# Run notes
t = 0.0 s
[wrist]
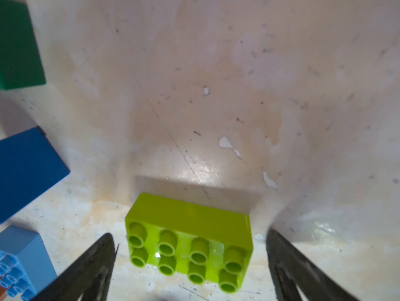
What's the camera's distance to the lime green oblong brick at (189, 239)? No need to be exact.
8 cm
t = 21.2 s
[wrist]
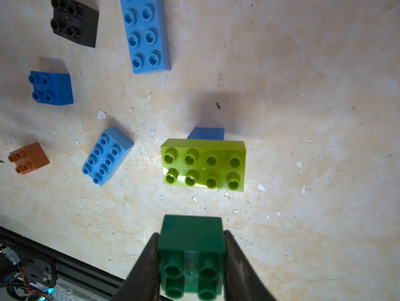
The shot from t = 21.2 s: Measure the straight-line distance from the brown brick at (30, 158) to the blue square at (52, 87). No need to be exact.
10 cm
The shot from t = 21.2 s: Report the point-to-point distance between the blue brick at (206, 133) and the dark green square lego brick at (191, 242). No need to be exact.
10 cm
